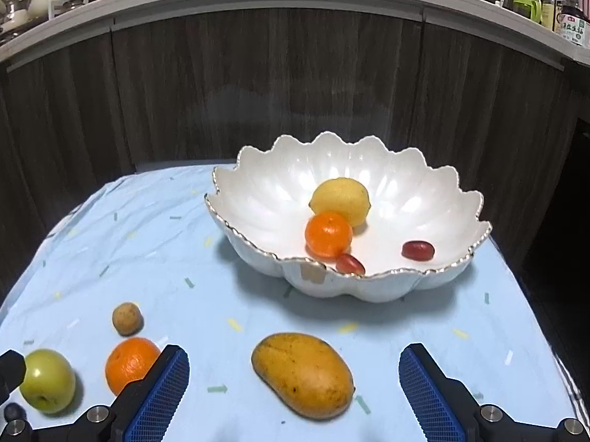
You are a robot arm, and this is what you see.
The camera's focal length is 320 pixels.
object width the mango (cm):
4.8
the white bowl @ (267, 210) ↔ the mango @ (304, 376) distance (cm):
22.6
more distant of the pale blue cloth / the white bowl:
white bowl
